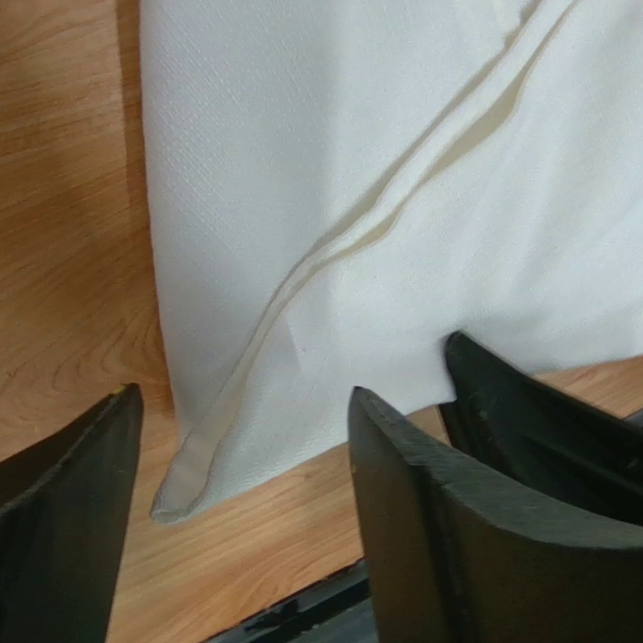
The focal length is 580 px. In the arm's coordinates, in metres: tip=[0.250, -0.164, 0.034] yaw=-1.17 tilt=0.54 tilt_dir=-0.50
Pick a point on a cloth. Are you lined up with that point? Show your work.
Cloth: at (440, 166)
Going straight down, the gripper lands at: (208, 348)
Error right in the picture ≈ 0.074 m
Error up in the picture ≈ 0.046 m
Picture right, in the arm's axes = (cos(yaw), sin(yaw)) = (cos(-1.17), sin(-1.17)) = (0.390, -0.921)
Picture up, in the arm's axes = (-sin(yaw), cos(yaw)) = (0.921, 0.390)
Move = error right * picture right + error up * picture up = 0.074 * (0.390, -0.921) + 0.046 * (0.921, 0.390) = (0.071, -0.050) m
New position = tip + move = (0.250, -0.164) + (0.071, -0.050) = (0.321, -0.214) m
Length of the move = sqrt(0.071^2 + (-0.050)^2) = 0.087 m
Lined up (within 0.02 m)? 0.087 >= 0.02, so no
